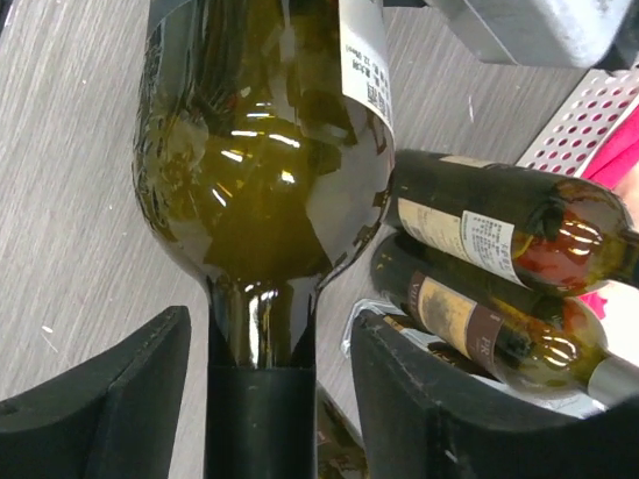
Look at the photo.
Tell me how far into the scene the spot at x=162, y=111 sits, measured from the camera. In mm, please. ~114 millimeters
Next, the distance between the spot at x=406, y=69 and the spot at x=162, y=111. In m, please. ~0.375 meters
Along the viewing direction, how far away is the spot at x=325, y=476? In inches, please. ~11.5 inches
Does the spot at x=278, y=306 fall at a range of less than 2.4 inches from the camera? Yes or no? no
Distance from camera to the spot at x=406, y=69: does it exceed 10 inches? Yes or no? yes
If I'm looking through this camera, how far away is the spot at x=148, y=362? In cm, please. ~10.0 centimeters
